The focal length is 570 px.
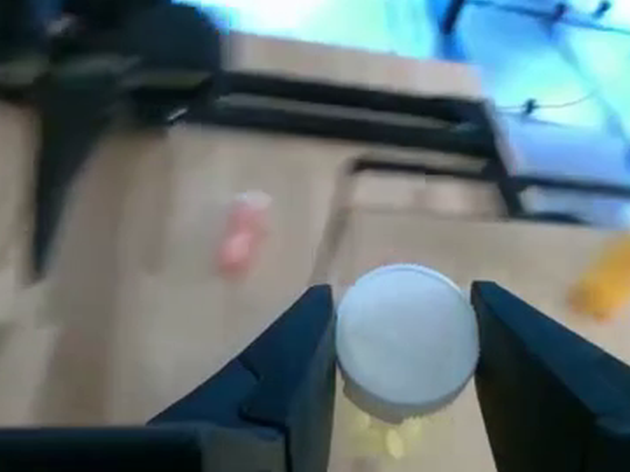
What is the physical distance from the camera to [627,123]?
2.381 m

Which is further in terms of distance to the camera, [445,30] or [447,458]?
[445,30]

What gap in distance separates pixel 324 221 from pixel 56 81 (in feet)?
0.997

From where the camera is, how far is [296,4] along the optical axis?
2.543 meters

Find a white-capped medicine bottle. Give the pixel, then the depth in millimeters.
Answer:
(398, 343), 97 millimeters

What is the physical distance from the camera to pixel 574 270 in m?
0.298

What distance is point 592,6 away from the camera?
312.7 centimetres

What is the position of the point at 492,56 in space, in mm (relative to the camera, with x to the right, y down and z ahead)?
(823, -830, 2544)

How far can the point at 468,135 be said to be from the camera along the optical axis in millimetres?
587

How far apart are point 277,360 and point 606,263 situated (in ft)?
0.767

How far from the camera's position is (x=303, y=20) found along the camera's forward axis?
2.454m

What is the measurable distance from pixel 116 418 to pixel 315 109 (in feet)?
1.142

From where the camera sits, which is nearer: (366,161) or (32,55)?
(32,55)

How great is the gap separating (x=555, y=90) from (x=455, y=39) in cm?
51.5

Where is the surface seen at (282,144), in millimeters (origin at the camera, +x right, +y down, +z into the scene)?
(-30, -89, 549)

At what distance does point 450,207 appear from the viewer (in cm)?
53.5

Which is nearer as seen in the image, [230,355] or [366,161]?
[230,355]

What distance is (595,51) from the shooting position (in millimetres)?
2803
